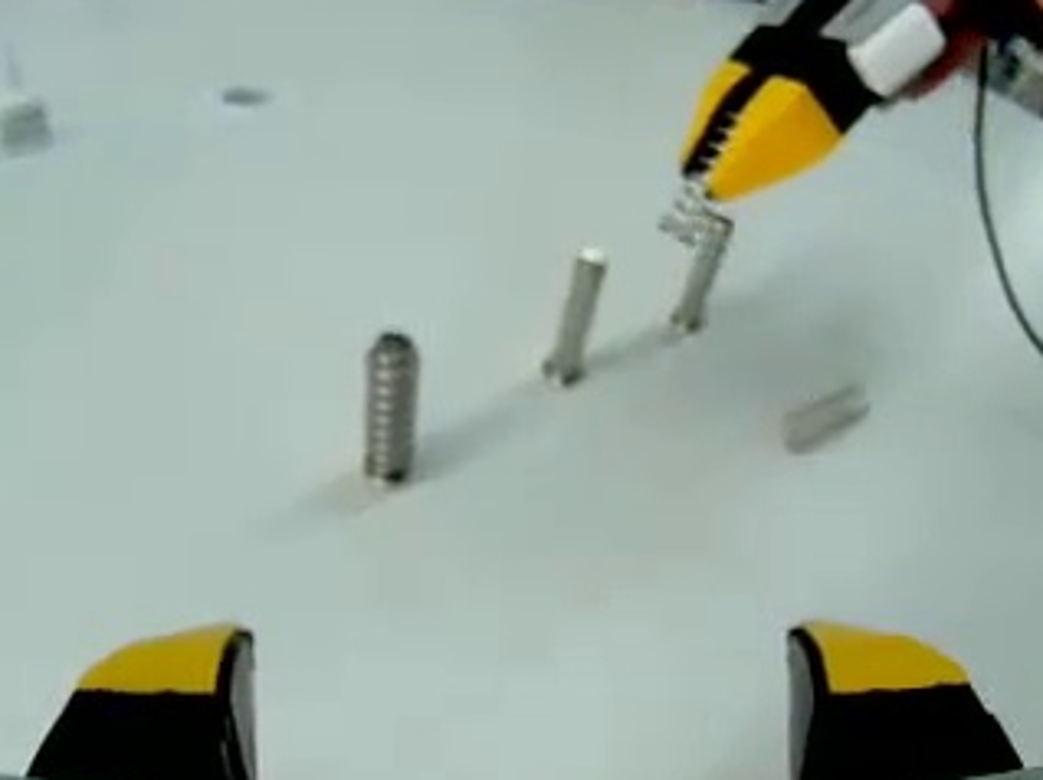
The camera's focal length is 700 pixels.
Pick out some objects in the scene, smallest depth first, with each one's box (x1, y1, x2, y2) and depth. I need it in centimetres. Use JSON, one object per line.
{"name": "metal cylinder", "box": [364, 331, 420, 485], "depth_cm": 19.8}
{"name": "metal cylinder", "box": [784, 383, 869, 452], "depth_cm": 27.0}
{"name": "metal cylinder", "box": [541, 249, 607, 387], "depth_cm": 27.7}
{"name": "metal cylinder", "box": [669, 216, 731, 334], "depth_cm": 32.1}

